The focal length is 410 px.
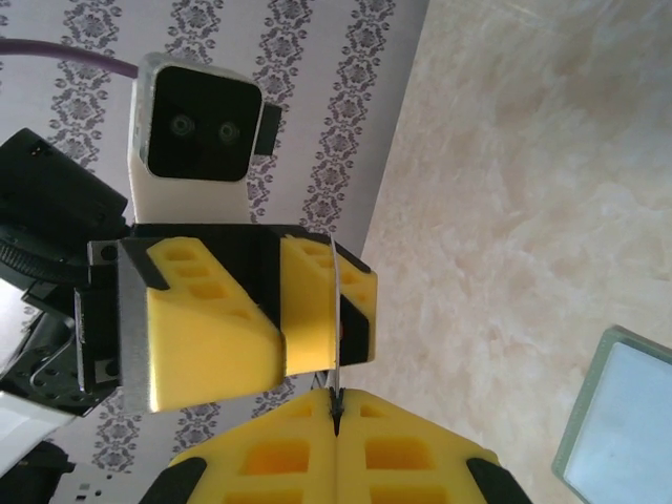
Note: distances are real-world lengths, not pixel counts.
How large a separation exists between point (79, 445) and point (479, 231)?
0.745 m

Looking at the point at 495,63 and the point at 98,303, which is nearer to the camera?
the point at 98,303

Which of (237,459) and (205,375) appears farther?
(205,375)

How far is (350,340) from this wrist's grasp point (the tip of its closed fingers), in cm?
4.1

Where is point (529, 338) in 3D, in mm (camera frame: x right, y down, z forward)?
(150, 64, 318)

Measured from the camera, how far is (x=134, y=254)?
0.120m

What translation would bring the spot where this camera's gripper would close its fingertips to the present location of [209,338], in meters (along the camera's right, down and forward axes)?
(-0.032, -0.015, 0.009)

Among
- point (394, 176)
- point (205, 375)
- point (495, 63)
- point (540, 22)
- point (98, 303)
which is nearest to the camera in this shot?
point (205, 375)

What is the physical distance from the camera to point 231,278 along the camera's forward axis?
0.122m

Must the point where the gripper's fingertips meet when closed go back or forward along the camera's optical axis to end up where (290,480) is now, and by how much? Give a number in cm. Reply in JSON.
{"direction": "back", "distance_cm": 3.5}

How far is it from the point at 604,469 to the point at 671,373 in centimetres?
6.9

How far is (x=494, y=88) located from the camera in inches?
16.86

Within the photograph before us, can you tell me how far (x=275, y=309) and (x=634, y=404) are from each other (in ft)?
0.684

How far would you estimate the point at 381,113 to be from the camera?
2.386ft

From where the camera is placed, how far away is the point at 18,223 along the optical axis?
191 millimetres

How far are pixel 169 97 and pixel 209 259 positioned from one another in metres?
0.067

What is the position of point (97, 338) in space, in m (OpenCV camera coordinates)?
(-0.090, 0.031, 0.155)

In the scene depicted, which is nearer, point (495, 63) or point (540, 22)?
point (540, 22)

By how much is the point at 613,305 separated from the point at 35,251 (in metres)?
0.329

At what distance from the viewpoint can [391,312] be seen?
21.81 inches

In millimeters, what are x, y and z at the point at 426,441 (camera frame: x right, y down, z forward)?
(15, 31, 68)

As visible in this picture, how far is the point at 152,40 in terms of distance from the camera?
61.4cm

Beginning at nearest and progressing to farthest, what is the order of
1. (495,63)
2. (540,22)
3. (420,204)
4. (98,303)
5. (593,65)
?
(98,303), (593,65), (540,22), (495,63), (420,204)

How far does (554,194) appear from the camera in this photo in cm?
32.3

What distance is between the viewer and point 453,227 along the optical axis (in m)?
0.452

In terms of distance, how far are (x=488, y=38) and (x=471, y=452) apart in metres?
0.501

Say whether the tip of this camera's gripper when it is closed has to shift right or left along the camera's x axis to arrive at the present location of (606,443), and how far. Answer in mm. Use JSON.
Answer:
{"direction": "right", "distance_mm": 157}
